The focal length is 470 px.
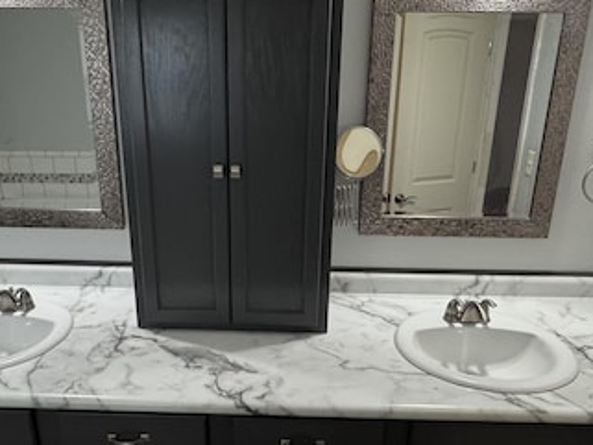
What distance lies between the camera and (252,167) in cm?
125

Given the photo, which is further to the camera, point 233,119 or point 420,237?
point 420,237

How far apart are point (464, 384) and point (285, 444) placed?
0.47m

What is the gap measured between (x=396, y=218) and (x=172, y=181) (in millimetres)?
782

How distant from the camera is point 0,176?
1585 mm

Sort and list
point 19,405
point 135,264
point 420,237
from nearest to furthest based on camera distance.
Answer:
1. point 19,405
2. point 135,264
3. point 420,237

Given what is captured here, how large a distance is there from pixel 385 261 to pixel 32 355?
1156 mm

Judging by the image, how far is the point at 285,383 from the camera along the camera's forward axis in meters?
1.21

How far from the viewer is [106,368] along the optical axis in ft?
4.05

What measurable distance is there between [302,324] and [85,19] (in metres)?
1.17

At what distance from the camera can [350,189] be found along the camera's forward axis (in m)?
1.60

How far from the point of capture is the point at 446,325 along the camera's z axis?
1.50m

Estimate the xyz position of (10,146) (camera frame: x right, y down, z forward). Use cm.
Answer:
(-99, -26, 156)

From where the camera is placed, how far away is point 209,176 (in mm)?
1261

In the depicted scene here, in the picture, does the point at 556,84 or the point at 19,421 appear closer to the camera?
the point at 19,421

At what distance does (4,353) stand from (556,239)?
6.27 ft

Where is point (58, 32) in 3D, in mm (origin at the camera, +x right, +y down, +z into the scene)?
(-770, -612, 1444)

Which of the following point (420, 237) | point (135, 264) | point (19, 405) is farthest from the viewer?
point (420, 237)

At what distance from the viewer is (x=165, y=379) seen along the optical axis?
3.94 feet

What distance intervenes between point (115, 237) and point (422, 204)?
3.59ft

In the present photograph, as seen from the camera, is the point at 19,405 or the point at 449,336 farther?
the point at 449,336

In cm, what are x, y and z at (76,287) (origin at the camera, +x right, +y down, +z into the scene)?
(-81, 24, 169)

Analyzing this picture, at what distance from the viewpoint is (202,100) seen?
1199 millimetres
